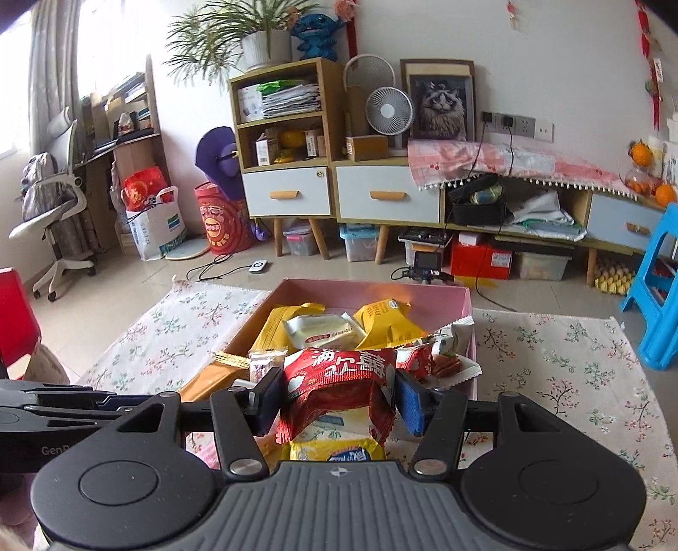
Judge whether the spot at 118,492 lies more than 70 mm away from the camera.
No
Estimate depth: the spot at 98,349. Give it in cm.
Roughly 94.3 cm.
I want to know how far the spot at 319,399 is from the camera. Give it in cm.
Maybe 11.6 cm.
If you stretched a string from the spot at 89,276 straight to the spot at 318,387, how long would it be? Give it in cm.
Somewhere around 212.0 cm.
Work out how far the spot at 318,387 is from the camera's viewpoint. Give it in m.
It's roughly 0.115 m from the lens.
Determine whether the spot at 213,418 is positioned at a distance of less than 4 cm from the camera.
No
